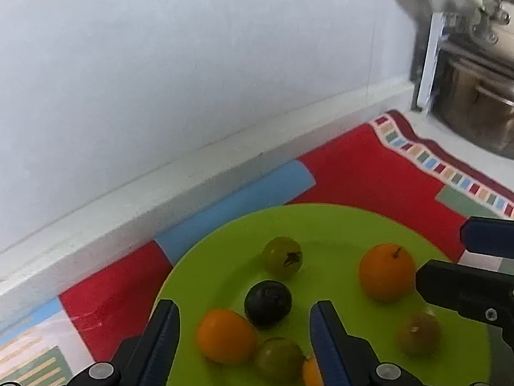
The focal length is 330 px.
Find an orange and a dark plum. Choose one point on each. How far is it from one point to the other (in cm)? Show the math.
Orange: pixel (225, 336), depth ~ 17.7 cm
Dark plum: pixel (268, 303), depth ~ 19.5 cm
Gap in the image plane ~ 2.8 cm
Depth gap = 19.5 - 17.7 = 1.8 cm
Distance = sqrt(gap in the image plane**2 + depth gap**2) = sqrt(2.8**2 + 1.8**2) = 3.3 cm
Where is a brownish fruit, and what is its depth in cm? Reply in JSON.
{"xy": [418, 333], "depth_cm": 17.3}
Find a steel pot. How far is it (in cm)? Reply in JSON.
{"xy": [493, 116], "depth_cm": 34.4}
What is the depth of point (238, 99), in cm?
26.1
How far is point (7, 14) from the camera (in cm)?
11.6
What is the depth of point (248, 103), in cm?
27.0
